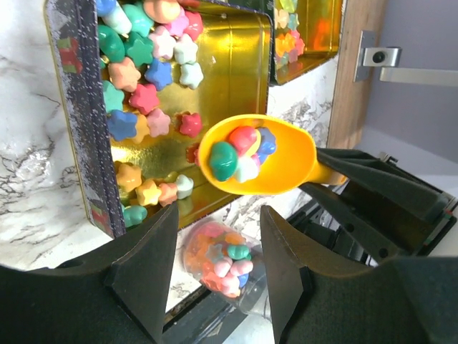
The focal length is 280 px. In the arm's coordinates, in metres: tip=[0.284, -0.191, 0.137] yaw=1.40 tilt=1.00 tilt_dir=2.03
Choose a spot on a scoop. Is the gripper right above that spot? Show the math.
Scoop: at (293, 166)
Spot straight below the gripper: (102, 165)
Offset right in the picture ≈ 0.114 m
Offset up in the picture ≈ -0.008 m
Picture right, in the arm's axes = (cos(yaw), sin(yaw)) = (cos(1.40), sin(1.40)) = (0.170, 0.985)
Picture up, in the arm's axes = (-sin(yaw), cos(yaw)) = (-0.985, 0.170)
Move = offset right * picture right + offset up * picture up = 0.114 * (0.170, 0.985) + (-0.008) * (-0.985, 0.170) = (0.027, 0.111) m
Target = tip + move = (0.284, -0.191) + (0.027, 0.111) = (0.311, -0.080) m
Length of the move = sqrt(0.027^2 + 0.111^2) = 0.114 m
Lined up (within 0.02 m)? 0.114 >= 0.02, so no
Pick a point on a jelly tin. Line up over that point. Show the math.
Jelly tin: at (234, 39)
Spot straight below the gripper: (102, 165)
Offset right in the picture ≈ 0.143 m
Offset up in the picture ≈ 0.100 m
Picture right, in the arm's axes = (cos(yaw), sin(yaw)) = (cos(1.40), sin(1.40)) = (0.170, 0.985)
Picture up, in the arm's axes = (-sin(yaw), cos(yaw)) = (-0.985, 0.170)
Move = offset right * picture right + offset up * picture up = 0.143 * (0.170, 0.985) + 0.100 * (-0.985, 0.170) = (-0.074, 0.158) m
Target = tip + move = (0.284, -0.191) + (-0.074, 0.158) = (0.210, -0.033) m
Length of the move = sqrt((-0.074)^2 + 0.158^2) = 0.174 m
Lined up before the move (within 0.02 m)? 0.174 >= 0.02, so no
